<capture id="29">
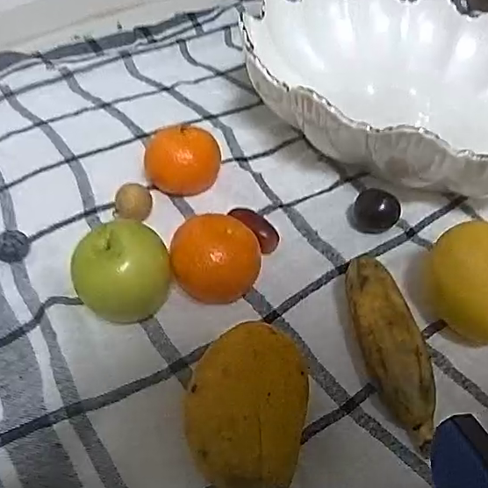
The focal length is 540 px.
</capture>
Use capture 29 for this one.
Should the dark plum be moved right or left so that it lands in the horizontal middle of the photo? Left
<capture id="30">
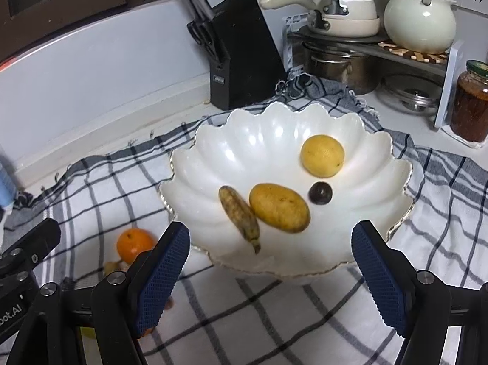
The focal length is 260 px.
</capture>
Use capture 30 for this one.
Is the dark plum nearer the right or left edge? Right
